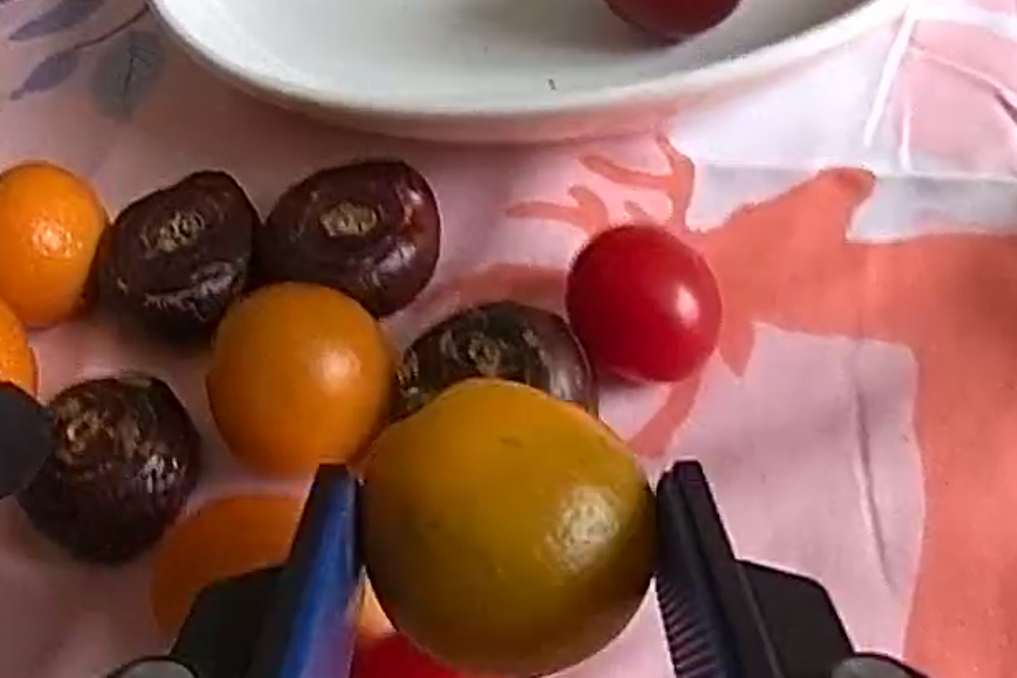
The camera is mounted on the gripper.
Q: To swap the places of the dark chestnut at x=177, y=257 and the red tomato at x=645, y=310, which way in the image must the dark chestnut move, right or left?
A: Right.
Q: A person faces the camera. To push the dark chestnut toward the red tomato at x=645, y=310, which way should they slide it, their left or right?
A: Left.
